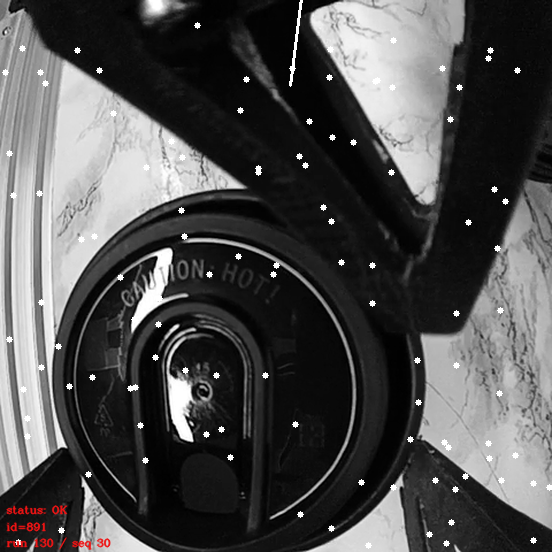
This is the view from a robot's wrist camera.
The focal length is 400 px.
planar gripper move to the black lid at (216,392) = Left by 0.6 cm; up by 3.4 cm.
